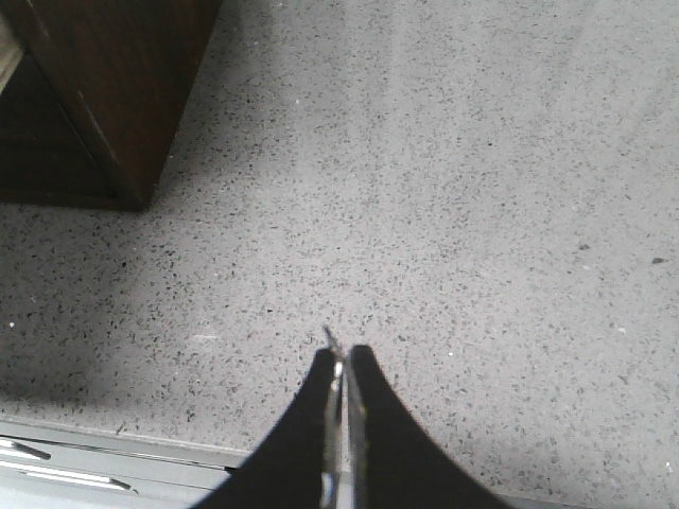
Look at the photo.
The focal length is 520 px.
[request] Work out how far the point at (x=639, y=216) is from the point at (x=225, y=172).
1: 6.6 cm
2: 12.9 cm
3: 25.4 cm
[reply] 3
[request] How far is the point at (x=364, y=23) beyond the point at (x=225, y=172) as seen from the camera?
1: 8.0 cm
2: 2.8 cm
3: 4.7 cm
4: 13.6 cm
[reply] 1
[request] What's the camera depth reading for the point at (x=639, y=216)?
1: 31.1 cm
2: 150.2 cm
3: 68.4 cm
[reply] 1
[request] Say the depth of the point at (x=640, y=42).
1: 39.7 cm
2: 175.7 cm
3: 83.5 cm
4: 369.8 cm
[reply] 1
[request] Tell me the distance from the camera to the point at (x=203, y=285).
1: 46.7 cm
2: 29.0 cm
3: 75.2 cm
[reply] 2
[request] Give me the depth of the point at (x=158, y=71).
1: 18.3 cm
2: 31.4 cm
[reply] 2
